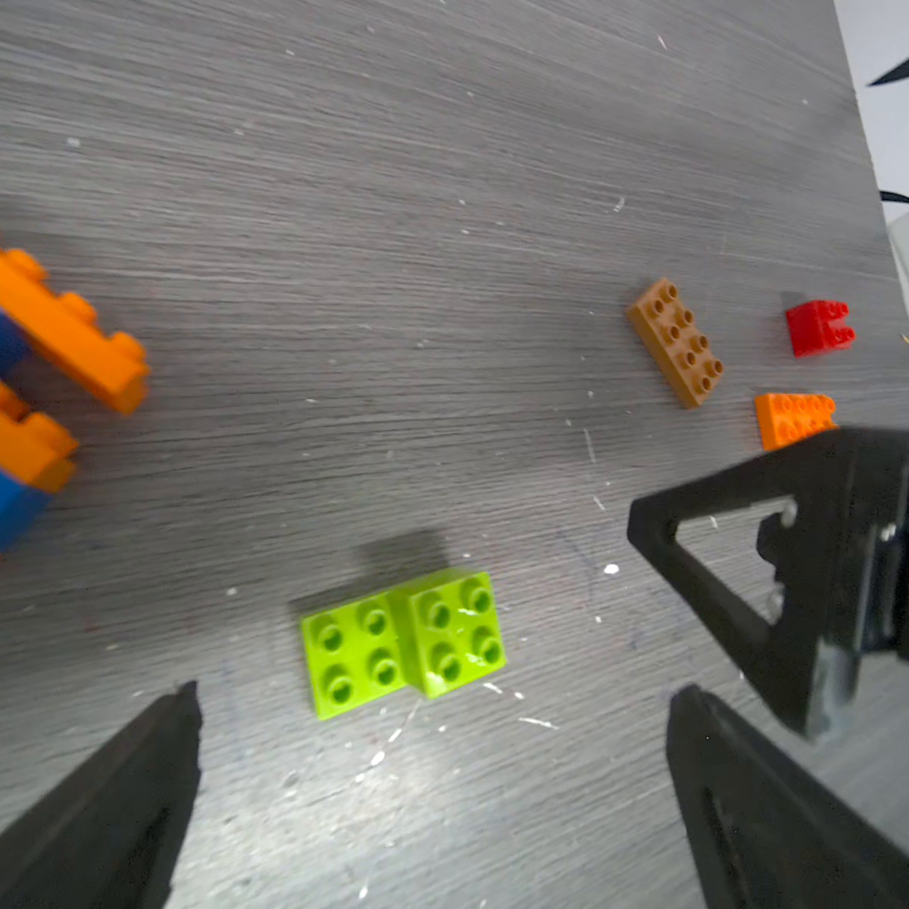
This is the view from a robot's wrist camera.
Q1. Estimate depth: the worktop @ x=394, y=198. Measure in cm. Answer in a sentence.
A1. The distance between the lens and the worktop @ x=394, y=198 is 22.5 centimetres.

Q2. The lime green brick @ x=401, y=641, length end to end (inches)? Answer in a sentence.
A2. The object referred to as the lime green brick @ x=401, y=641 is roughly 2.6 inches long.

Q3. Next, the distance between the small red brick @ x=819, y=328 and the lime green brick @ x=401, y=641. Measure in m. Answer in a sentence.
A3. The Euclidean distance from the small red brick @ x=819, y=328 to the lime green brick @ x=401, y=641 measures 0.338 metres.

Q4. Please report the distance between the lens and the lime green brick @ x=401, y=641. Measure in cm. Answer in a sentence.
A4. From where the picture was taken, the lime green brick @ x=401, y=641 is about 17.7 centimetres away.

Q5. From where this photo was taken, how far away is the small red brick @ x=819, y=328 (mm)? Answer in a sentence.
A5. Measured from the camera, the small red brick @ x=819, y=328 is 334 millimetres away.

